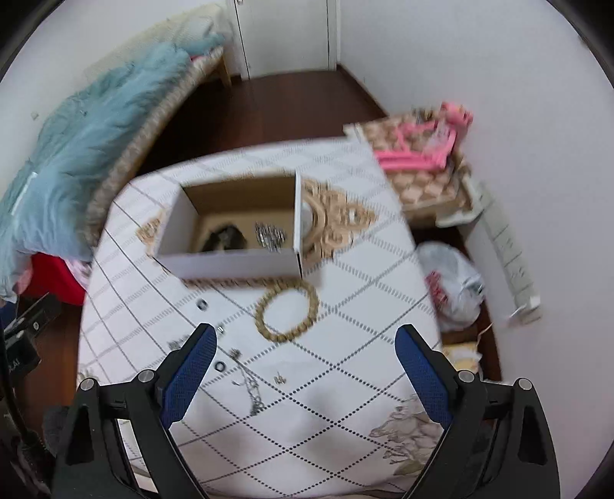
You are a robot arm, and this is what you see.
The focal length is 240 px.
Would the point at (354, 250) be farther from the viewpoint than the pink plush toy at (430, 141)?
no
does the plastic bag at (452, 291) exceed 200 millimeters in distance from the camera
yes
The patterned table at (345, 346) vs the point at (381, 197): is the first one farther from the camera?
no
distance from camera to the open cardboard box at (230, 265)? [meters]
0.257 meters.
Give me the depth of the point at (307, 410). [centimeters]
It's about 22.0 centimeters away.
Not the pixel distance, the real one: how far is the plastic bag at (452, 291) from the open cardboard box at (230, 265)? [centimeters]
They're about 55.1 centimeters apart.
